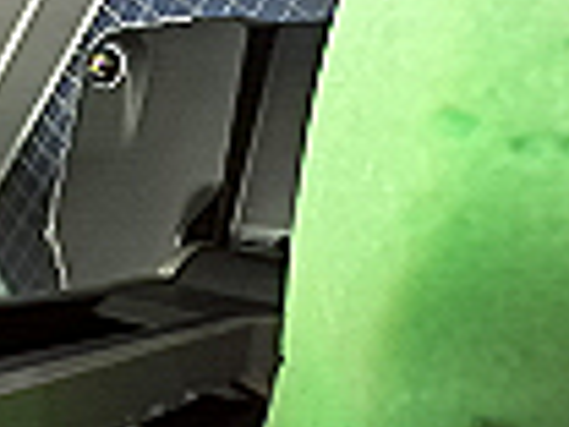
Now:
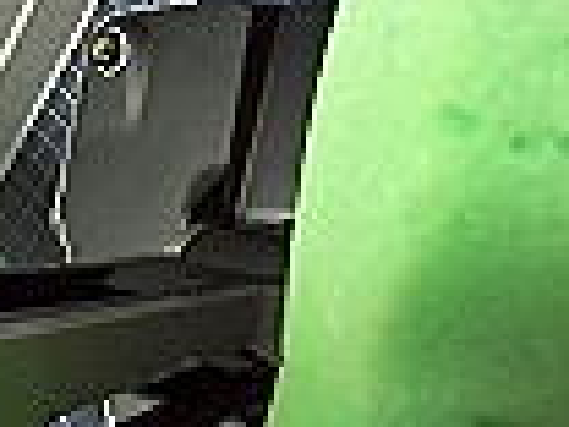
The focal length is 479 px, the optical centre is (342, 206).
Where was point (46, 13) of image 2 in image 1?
[45, 20]
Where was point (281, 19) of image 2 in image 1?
[276, 37]
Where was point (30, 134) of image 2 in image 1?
[24, 143]
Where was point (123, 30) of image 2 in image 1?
[118, 46]
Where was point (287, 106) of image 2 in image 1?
[281, 127]
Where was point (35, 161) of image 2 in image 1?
[30, 170]
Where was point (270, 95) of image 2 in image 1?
[265, 113]
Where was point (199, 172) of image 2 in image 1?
[194, 189]
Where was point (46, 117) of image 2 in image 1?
[41, 127]
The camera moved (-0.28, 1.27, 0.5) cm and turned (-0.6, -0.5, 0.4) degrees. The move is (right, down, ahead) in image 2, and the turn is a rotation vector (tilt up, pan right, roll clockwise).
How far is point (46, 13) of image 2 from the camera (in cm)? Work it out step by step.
In image 1: (45, 20)
Lens distortion: small
Corrected for the turn = (45, 20) rotated by (0.6, 0.5, -0.4) degrees = (48, 17)
Parallax in y = 17 - 13 = 4 px, too small to triangulate
Depth ≈ 92.7 cm
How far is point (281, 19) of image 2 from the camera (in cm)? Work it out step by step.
In image 1: (276, 37)
Lens distortion: small
Corrected for the turn = (276, 37) rotated by (0.6, 0.5, -0.4) degrees = (279, 32)
Parallax in y = 32 - 19 = 13 px
Pixels from centre = 32 - 206 = -174 px
Depth = (focal length · move down - pixels from centre · move ahead) / parallax = (479 · 1.27 - (-174) · 0.5) / 13 = (608.33 - (-87)) / 13 = 695.33 / 13 = 53.5 cm
